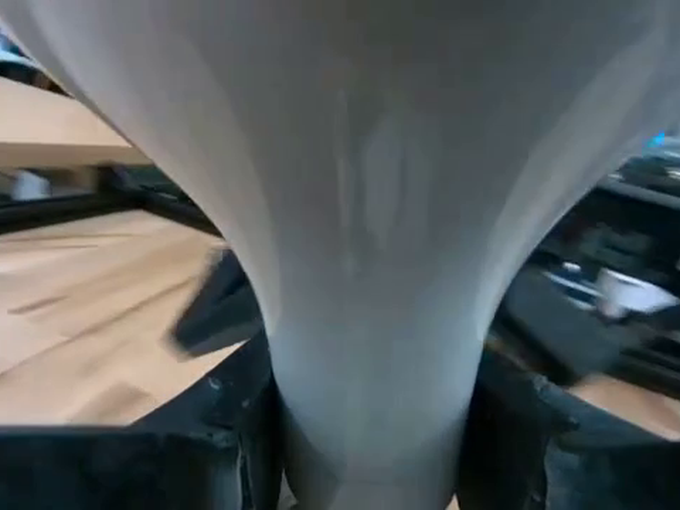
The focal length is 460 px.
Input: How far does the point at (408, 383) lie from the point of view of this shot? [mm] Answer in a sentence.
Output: That's 66 millimeters.
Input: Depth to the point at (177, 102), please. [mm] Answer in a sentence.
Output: It's about 49 millimeters away.
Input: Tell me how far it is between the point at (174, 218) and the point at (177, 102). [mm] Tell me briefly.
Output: Best guess: 526 millimeters.
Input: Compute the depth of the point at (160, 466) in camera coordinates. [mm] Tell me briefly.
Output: Approximately 36 millimeters.
